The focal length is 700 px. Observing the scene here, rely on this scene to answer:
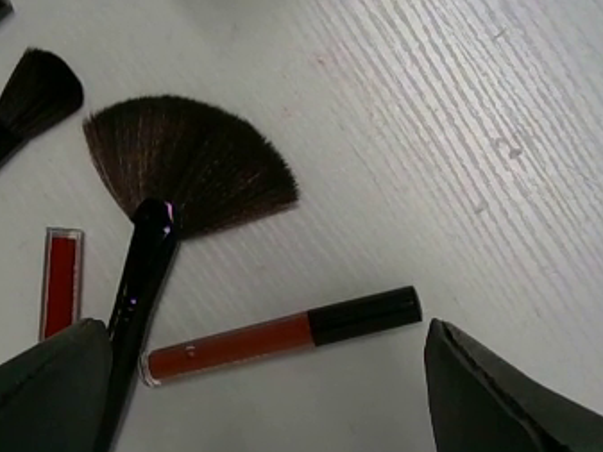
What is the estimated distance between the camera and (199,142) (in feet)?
0.83

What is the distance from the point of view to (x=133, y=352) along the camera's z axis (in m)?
0.26

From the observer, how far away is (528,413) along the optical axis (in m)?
0.09

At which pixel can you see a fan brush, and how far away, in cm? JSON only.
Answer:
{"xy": [185, 167], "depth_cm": 25.3}

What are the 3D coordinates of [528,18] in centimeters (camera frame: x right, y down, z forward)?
(7.7, -7.1, 24.2)

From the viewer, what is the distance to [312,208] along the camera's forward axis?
0.831 ft

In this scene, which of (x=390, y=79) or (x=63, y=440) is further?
(x=390, y=79)

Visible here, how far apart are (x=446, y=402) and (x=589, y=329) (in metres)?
0.13

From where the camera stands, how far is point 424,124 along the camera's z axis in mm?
248

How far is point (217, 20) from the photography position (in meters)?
0.26

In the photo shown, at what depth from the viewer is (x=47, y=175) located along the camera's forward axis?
0.27 metres

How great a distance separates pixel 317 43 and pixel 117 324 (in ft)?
0.41

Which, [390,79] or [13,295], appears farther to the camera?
[13,295]

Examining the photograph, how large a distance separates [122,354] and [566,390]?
0.16 meters

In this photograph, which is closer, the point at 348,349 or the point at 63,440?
the point at 63,440

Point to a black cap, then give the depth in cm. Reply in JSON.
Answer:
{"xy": [365, 315], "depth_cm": 24.2}

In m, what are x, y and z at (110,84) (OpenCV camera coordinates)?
(-0.072, -0.053, 0.264)

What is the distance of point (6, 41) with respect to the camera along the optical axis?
0.884 feet

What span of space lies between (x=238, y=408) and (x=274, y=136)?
10.1cm
